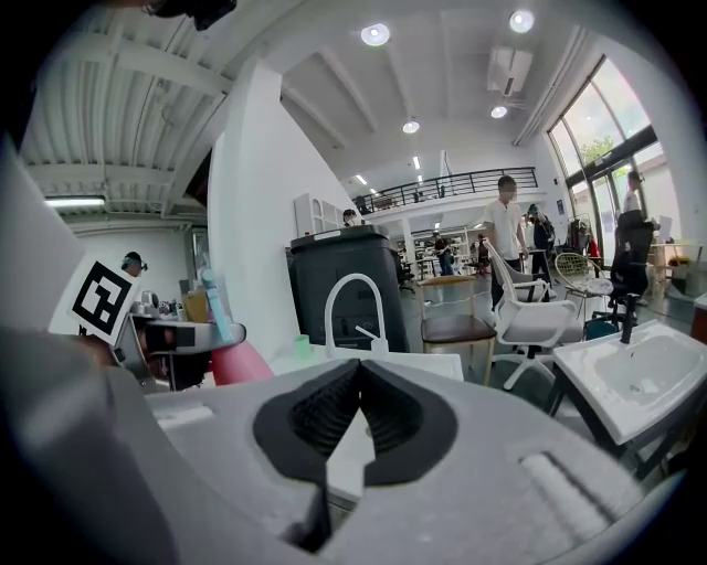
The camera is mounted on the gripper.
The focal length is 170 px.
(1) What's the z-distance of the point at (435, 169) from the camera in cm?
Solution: 498.4 cm.
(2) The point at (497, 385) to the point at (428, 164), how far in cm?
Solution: 652.5 cm.
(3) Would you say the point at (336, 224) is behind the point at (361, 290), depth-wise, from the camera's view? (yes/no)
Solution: Yes.
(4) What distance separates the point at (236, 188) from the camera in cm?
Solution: 57.3 cm.
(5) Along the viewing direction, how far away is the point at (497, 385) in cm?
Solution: 73.2 cm.
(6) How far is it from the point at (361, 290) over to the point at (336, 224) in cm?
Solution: 209.9 cm.
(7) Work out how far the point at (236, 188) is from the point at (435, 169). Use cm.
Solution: 655.7 cm.
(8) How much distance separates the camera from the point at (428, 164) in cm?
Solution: 495.6 cm.
